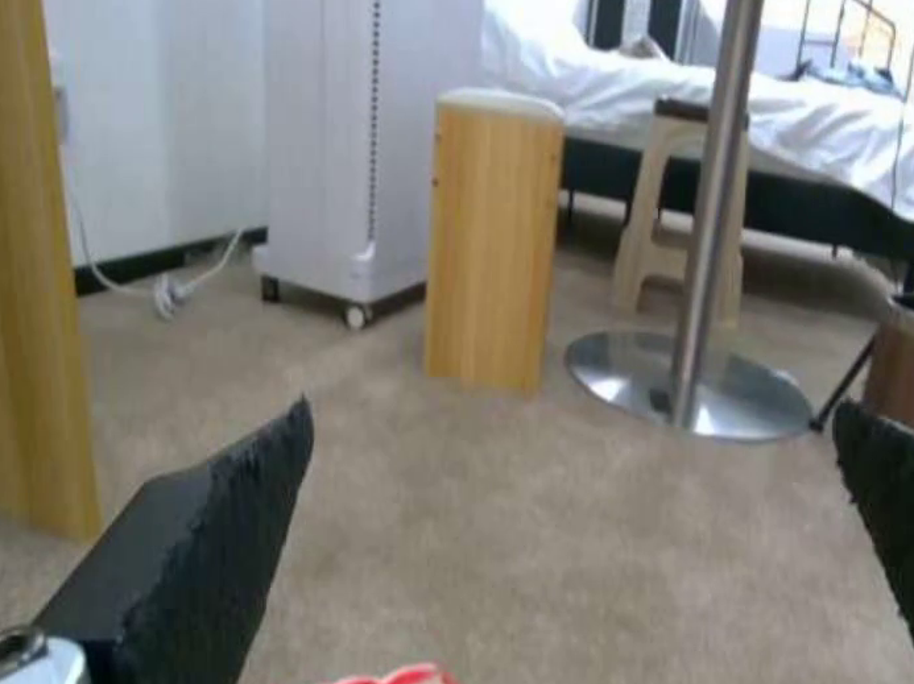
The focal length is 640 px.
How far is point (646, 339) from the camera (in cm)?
165.5
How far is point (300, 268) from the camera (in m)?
1.483
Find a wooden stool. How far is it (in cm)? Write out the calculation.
Location: (499, 141)
Edge pixels: (432, 235), (554, 245)
Apparent span = √((554 − 432)² + (245 − 235)²) = 122 px
Actual span ≈ 23.5 cm
Distance = focal length × actual span ÷ apparent span = 640 × 23.5 ÷ 122 = 123.3 cm
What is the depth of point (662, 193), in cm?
207.1
